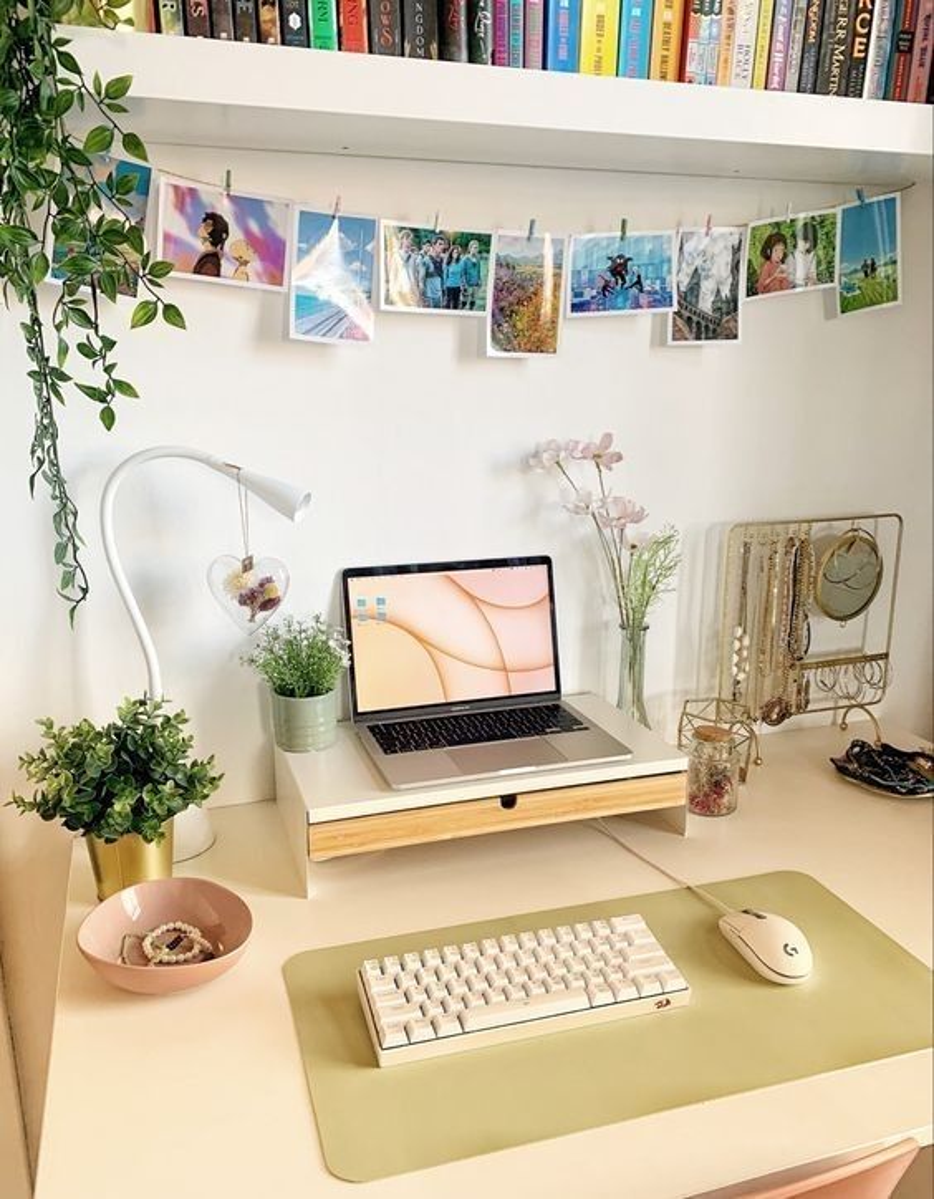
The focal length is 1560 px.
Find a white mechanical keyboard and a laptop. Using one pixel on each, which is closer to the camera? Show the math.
White mechanical keyboard: pixel (517, 989), depth ≈ 153.3 cm
Laptop: pixel (462, 673), depth ≈ 195.9 cm
Comparison: 153.3 < 195.9
Closer to the camera: white mechanical keyboard
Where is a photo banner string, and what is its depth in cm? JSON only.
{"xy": [611, 222], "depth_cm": 192.0}
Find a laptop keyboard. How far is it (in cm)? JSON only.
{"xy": [474, 727], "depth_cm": 190.1}
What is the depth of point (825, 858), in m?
1.821
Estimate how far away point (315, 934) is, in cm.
166.9
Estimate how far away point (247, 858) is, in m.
1.809
